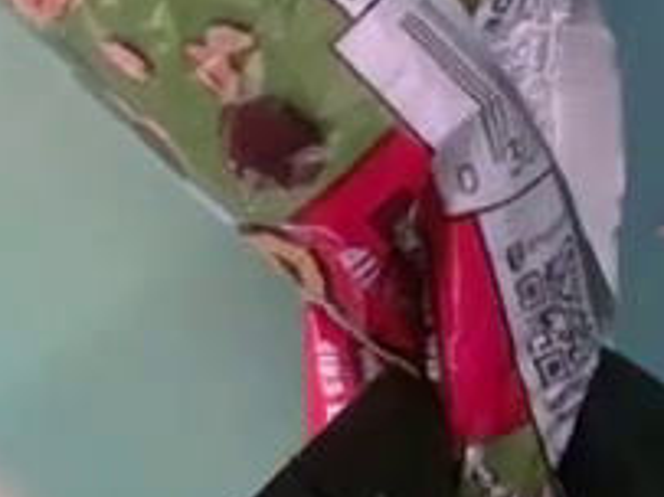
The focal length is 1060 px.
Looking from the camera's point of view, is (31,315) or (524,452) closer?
(524,452)

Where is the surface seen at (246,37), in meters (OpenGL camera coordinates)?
(-0.006, 0.015, -0.077)

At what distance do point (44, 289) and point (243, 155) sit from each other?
7.6 cm

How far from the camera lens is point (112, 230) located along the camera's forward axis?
0.147 metres

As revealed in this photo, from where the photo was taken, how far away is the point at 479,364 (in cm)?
8.2

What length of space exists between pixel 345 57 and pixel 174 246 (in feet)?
0.248

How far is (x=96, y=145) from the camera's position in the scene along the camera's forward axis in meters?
0.143

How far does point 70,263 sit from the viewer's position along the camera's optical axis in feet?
0.486

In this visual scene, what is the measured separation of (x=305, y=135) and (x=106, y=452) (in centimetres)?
9.0

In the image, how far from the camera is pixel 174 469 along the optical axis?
0.156m

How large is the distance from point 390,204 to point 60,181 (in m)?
0.077

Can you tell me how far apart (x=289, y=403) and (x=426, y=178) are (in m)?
0.080

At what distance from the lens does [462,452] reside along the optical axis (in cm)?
8.4

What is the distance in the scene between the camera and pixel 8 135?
14.4 centimetres

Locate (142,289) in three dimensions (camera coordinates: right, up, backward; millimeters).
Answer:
(-26, -6, -149)

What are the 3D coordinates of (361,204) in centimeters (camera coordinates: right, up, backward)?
(0.2, 0.3, -8.2)

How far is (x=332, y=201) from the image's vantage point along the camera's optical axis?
0.082 meters

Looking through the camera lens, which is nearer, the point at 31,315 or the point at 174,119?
the point at 174,119

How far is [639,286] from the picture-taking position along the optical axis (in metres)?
0.146

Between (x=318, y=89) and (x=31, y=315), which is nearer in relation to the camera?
(x=318, y=89)
